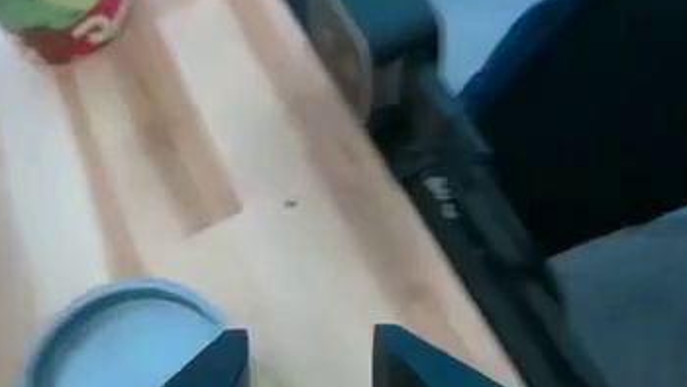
**Question:** Who's closer to the camera, pixel <169, 130> or pixel <672, 16>?
**Answer:** pixel <169, 130>

**Question:** I'd like the distance from the camera to pixel <285, 370>. [cm] Just the number.
**Answer:** 21.0

**Question:** What distance is pixel <269, 177> from the camera at (cm)? Just the number.
**Answer:** 24.3

**Question:** Please estimate how far pixel <285, 370> lies from pixel <169, 130>. [cm] Just the number.
**Answer:** 11.0

**Question:** Which is further into the scene, pixel <214, 205> or pixel <515, 69>?
**Answer:** pixel <515, 69>

**Question:** Pixel <672, 16> to pixel <515, 69>, how far (cm)? Just the number.
**Answer:** 10.1

**Question:** camera to pixel <287, 221> distance pls
[cm] Just the number.
**Answer:** 23.5

